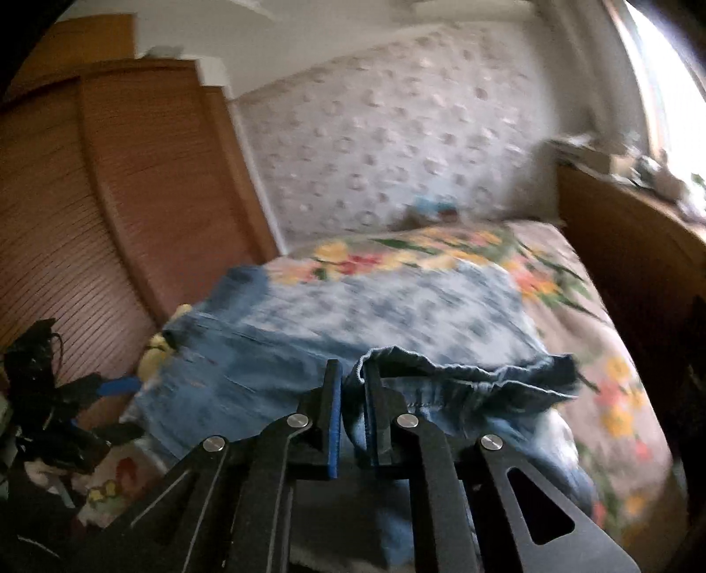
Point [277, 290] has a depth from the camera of 0.5 m.
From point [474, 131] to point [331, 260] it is 1.4 m.
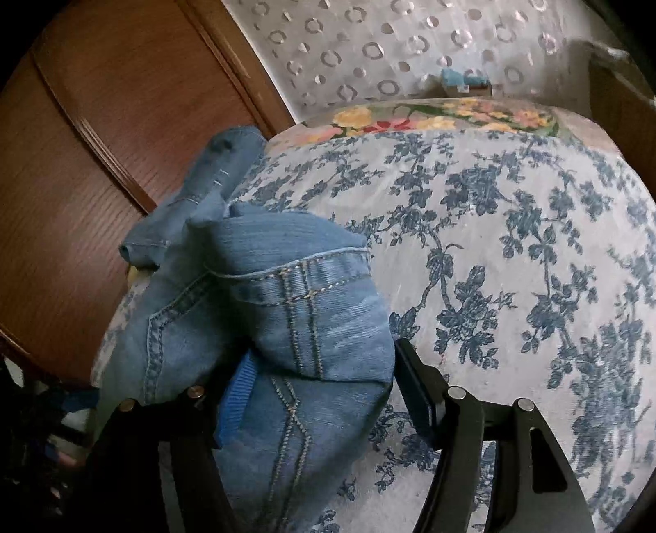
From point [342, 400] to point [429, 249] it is 0.1 m.
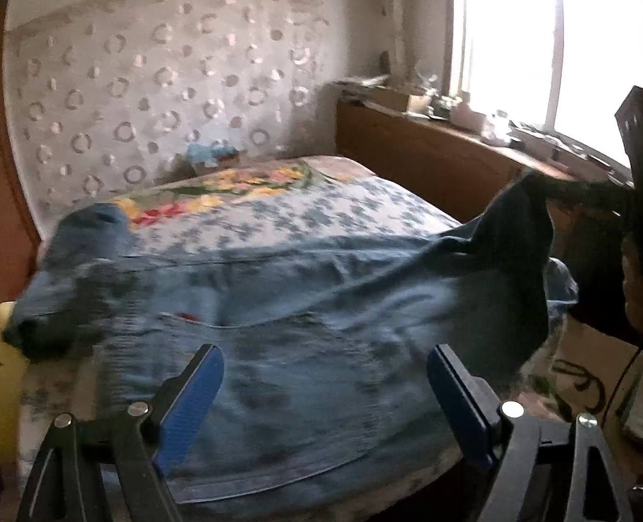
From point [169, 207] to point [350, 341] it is 1.0 m.
